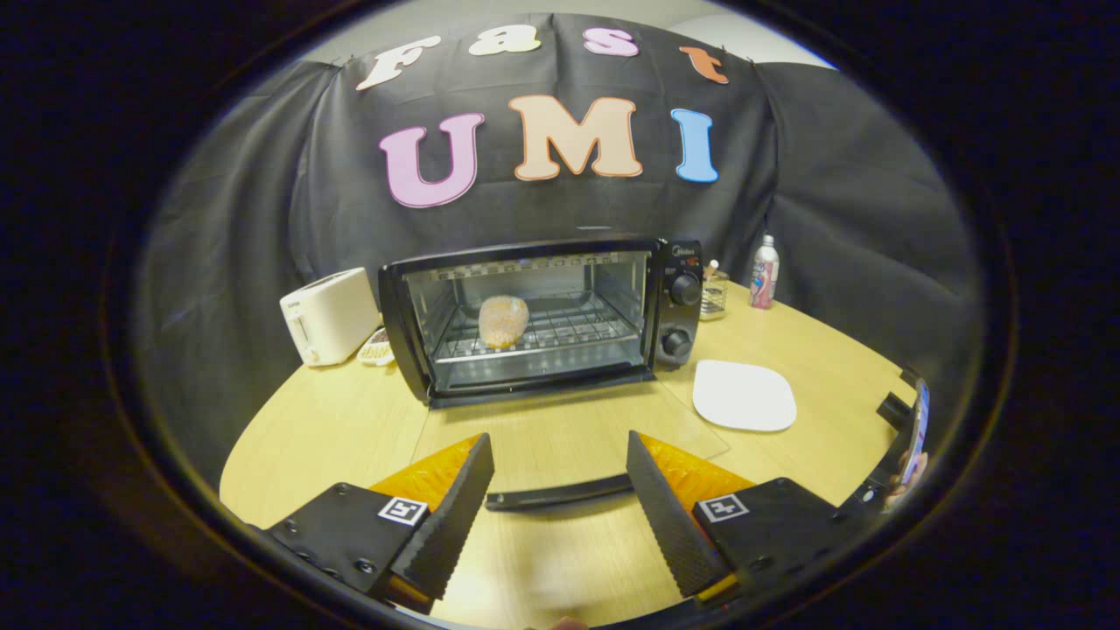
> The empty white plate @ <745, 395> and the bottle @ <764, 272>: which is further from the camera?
The bottle.
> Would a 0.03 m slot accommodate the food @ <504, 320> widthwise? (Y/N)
N.
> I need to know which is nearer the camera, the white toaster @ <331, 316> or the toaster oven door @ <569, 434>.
The toaster oven door.
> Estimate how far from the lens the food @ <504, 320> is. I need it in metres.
0.314 m.
